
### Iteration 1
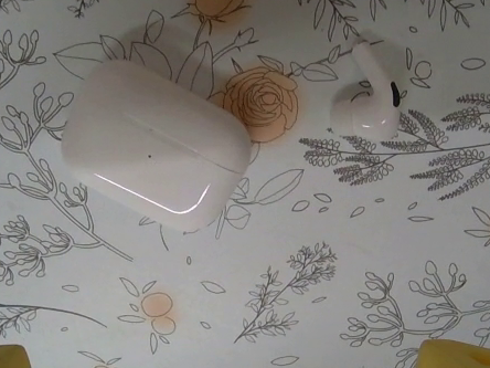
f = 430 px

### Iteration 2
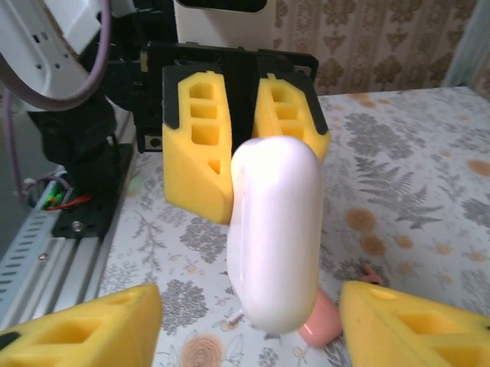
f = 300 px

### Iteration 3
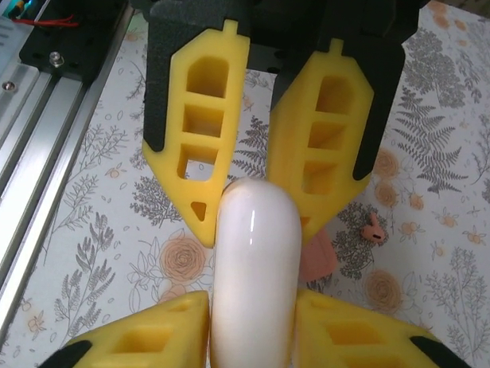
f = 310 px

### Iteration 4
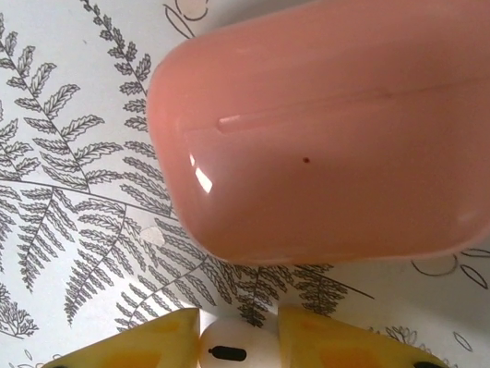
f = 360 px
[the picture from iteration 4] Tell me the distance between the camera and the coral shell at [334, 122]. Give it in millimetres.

52 mm

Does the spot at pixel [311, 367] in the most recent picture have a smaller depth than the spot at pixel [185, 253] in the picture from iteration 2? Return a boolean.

true

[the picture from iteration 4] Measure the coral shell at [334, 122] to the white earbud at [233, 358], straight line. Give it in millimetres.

64 mm

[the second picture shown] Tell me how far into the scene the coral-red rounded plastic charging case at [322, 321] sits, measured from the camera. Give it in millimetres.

277 mm

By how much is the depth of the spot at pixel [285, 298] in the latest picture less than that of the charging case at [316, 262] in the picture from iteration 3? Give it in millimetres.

184 mm

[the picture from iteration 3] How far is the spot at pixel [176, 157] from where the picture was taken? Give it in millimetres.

87 mm

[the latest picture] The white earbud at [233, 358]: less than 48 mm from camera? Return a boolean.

false

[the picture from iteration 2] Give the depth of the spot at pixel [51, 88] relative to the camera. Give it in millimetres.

321 mm

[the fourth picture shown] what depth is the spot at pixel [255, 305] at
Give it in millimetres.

95 mm

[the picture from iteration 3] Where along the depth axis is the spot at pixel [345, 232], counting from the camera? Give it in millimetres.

316 mm

